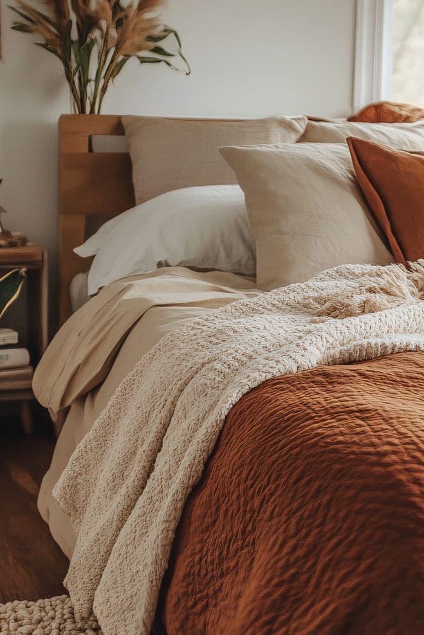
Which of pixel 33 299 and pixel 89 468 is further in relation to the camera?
pixel 33 299

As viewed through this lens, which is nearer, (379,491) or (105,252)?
(379,491)

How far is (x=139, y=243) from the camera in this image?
228cm

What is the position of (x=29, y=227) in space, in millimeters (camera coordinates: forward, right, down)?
(2983, -630, -313)

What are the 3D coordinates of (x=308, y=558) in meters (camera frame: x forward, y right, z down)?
(0.86, 0.10, 0.25)

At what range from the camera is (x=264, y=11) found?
308cm

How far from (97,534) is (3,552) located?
56cm

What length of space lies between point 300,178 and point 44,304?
1.07 meters

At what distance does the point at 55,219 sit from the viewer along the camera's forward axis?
3005 mm

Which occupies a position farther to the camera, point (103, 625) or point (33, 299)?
point (33, 299)

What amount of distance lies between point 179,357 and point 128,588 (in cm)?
39

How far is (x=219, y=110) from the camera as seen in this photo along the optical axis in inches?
122

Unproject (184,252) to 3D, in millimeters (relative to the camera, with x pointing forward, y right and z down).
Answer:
(2221, -70, -168)

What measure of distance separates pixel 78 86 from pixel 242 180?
111cm

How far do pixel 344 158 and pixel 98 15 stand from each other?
1063 mm

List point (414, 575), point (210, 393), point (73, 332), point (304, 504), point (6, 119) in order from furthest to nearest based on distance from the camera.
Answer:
point (6, 119) → point (73, 332) → point (210, 393) → point (304, 504) → point (414, 575)

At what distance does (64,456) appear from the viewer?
203cm

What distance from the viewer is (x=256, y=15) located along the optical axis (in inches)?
121

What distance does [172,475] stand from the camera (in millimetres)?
1302

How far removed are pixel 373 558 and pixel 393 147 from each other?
1819mm

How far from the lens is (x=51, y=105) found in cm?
294

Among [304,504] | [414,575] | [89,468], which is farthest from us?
[89,468]

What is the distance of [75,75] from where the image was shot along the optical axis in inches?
115
